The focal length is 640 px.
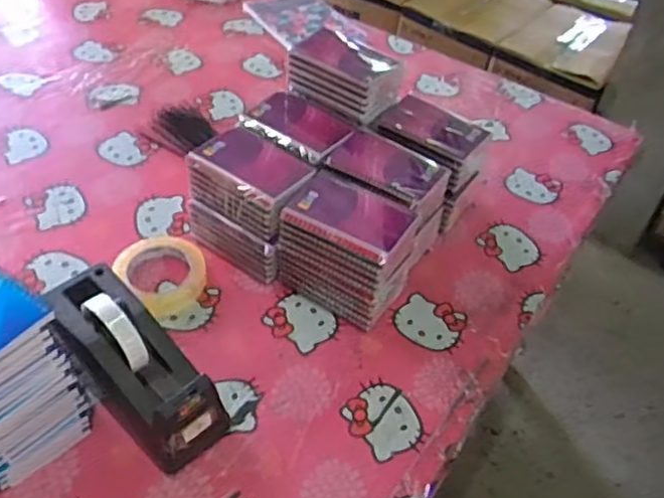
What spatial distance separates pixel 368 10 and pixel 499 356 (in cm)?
168.5

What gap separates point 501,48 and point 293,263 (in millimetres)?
1412

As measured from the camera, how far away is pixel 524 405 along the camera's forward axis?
1633 mm

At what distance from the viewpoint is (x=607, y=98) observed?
6.201 ft

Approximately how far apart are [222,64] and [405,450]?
0.764m

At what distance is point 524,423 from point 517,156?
33.52 inches

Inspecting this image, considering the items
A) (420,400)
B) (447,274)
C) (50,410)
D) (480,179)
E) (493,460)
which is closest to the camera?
(50,410)

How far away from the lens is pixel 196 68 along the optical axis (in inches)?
43.87

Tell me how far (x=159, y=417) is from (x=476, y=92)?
0.797 metres

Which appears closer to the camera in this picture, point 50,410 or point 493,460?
point 50,410

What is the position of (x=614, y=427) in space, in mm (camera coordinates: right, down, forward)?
(763, 481, 1704)

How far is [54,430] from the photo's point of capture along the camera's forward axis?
597 mm

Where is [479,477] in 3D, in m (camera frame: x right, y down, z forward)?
(0.336, 0.519, 1.442)

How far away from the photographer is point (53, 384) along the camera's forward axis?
22.16 inches

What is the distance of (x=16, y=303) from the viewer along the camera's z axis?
1.759 feet

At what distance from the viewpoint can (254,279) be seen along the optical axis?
0.778 meters

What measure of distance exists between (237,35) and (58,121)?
0.381 m

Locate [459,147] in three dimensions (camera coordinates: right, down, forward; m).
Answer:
(0.162, -0.129, 0.805)

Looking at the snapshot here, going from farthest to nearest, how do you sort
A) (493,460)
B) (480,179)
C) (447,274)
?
(493,460), (480,179), (447,274)

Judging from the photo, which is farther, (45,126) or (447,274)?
(45,126)

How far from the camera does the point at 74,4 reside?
1.237m

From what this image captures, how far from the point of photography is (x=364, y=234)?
74.8 centimetres

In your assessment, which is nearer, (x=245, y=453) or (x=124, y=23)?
(x=245, y=453)
